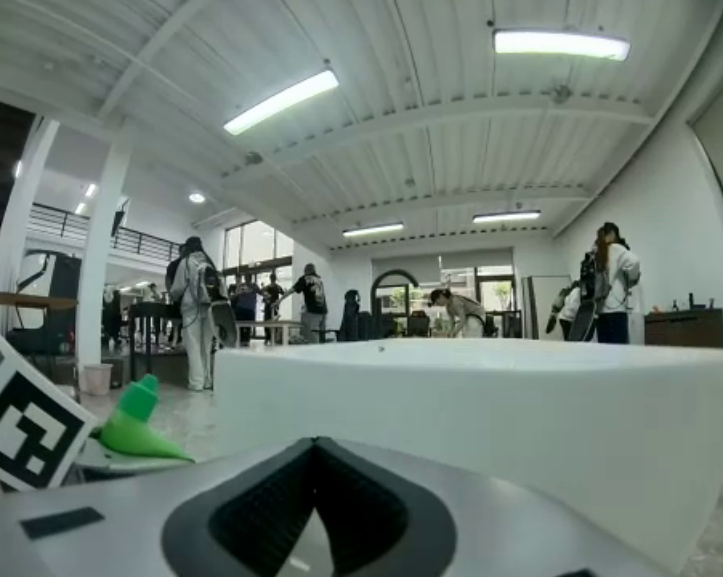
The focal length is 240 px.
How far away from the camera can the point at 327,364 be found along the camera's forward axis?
0.233 meters

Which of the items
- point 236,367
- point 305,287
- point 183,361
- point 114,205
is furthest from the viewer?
point 305,287

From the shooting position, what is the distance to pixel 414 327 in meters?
5.300

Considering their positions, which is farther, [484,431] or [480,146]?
[480,146]

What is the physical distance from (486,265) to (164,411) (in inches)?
223.04

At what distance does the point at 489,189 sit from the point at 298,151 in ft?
10.174

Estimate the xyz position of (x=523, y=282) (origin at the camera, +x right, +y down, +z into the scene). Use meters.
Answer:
(3.500, -0.195, 4.960)

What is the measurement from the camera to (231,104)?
6.767 ft

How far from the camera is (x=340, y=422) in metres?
0.217

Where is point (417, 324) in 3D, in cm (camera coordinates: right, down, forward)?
(123.8, 76.9, 529.7)

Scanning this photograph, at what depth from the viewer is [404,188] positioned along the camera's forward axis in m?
4.000

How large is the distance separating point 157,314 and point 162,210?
25.896 ft

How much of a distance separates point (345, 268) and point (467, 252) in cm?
274.4

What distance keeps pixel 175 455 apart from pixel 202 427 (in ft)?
4.775

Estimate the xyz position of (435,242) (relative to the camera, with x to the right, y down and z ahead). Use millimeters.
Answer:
(1599, -995, 5303)

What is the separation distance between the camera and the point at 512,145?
283.3 centimetres

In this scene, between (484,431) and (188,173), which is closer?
(484,431)

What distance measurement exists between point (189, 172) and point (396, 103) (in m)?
2.702

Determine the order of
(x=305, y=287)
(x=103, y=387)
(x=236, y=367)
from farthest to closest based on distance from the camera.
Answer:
1. (x=305, y=287)
2. (x=103, y=387)
3. (x=236, y=367)

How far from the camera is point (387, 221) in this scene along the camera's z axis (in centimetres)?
501.8

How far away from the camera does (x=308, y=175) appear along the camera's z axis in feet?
11.539

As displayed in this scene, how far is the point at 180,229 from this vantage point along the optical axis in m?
7.421
